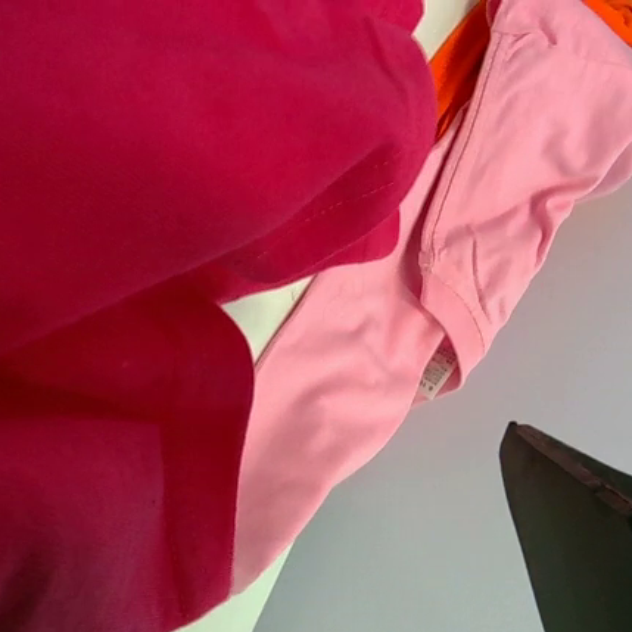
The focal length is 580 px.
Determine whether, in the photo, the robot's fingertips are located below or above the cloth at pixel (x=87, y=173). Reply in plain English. In the photo, the robot's fingertips are below the cloth at pixel (x=87, y=173).
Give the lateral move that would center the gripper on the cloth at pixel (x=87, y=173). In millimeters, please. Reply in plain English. With respect to the gripper tips, the lateral displacement of the cloth at pixel (x=87, y=173) is 37 mm left.
